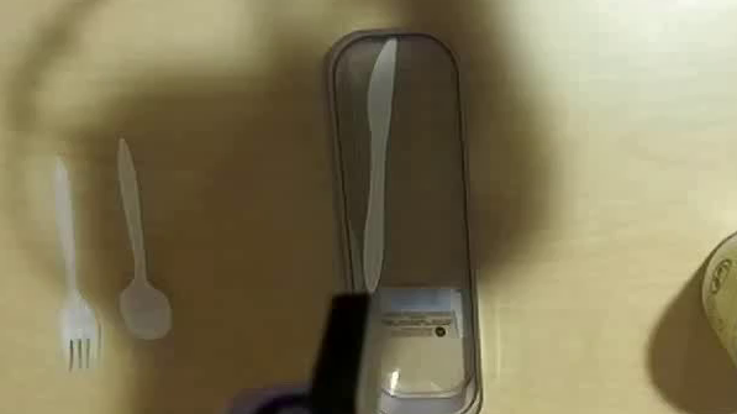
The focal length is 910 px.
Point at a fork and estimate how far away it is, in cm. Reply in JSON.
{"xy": [80, 324], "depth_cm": 62.4}
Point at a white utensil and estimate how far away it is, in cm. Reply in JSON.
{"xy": [146, 305], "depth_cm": 61.6}
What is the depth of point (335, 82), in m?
0.57
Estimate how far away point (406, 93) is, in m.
0.57
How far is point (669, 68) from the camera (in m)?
0.56
